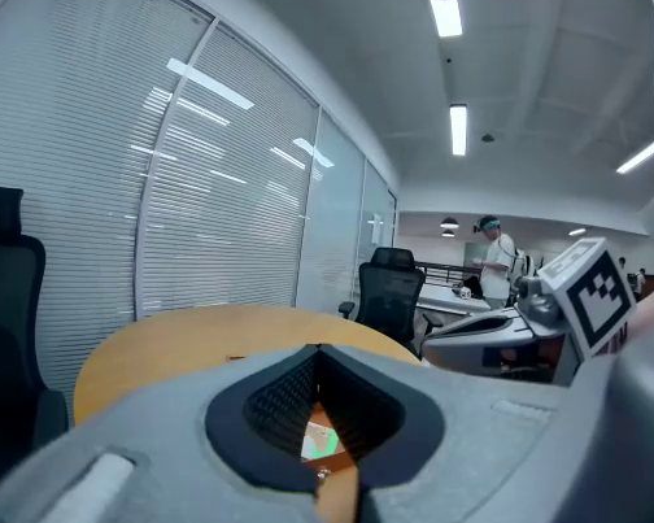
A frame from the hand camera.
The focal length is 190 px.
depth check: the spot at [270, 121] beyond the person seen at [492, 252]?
nope
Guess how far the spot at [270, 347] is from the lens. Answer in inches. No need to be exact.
about 25 inches
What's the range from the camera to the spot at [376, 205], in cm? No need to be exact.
about 301 centimetres
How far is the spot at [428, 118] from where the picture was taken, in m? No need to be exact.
about 2.66 metres
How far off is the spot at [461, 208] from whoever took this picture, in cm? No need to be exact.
about 363 centimetres
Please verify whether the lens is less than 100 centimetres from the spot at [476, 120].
nope
